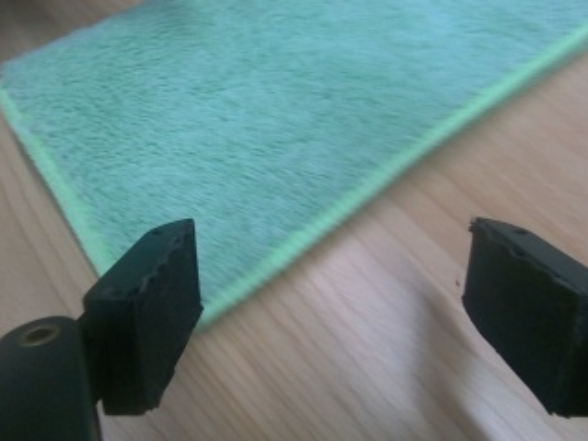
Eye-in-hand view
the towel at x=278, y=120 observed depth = 14.9 centimeters.
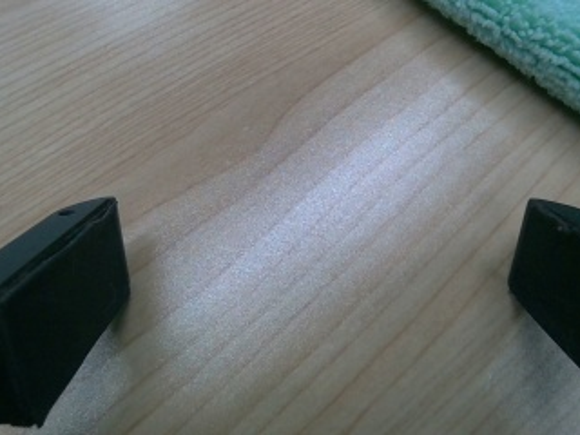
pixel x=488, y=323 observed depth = 9.3 centimeters.
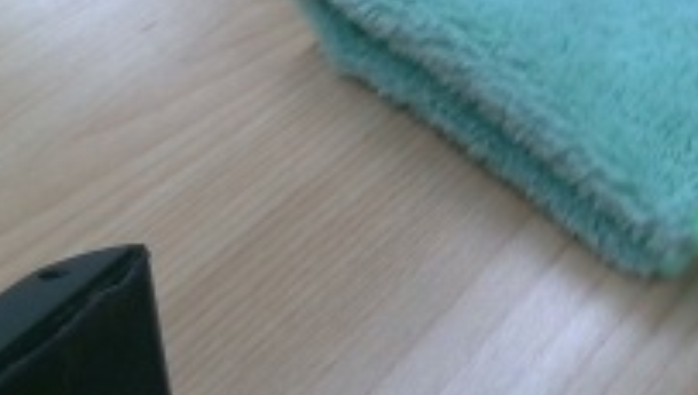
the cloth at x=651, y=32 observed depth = 15.7 centimeters.
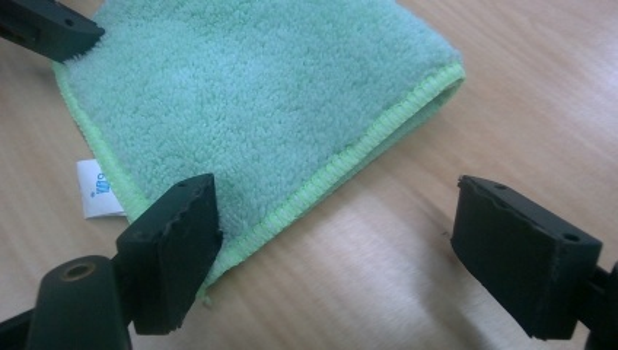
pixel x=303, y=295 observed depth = 9.9 centimeters.
